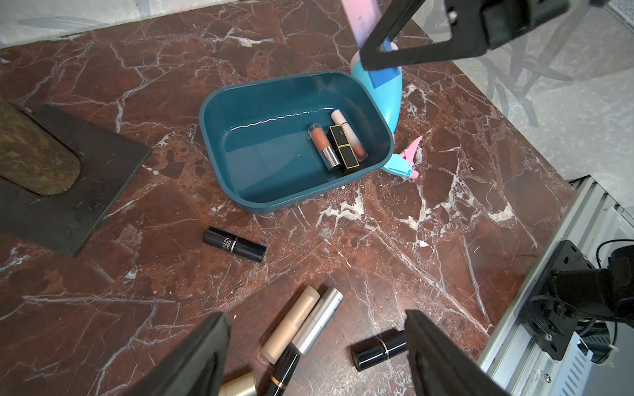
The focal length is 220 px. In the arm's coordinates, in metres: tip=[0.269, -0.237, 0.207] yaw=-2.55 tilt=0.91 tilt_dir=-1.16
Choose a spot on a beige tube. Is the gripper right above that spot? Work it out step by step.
Beige tube: pixel (278, 341)
Where the gripper would land: (278, 310)
Gap right in the picture ≈ 0.000 m
Gap up in the picture ≈ -0.028 m
Picture right, in the arm's axes = (cos(yaw), sin(yaw)) = (cos(-2.55), sin(-2.55)) = (-0.830, -0.558)
Picture up, in the arm's axes = (-sin(yaw), cos(yaw)) = (0.558, -0.830)
Move = gap right × picture right + gap up × picture up = 0.000 × (-0.830, -0.558) + (-0.028) × (0.558, -0.830) = (-0.016, 0.023) m
Target = tip + move = (0.269, -0.237) + (-0.016, 0.023) = (0.253, -0.214) m
Distance to move = √((-0.016)² + 0.023²) = 0.028 m
Lined up (within 0.02 m)? 0.028 ≥ 0.02, so no
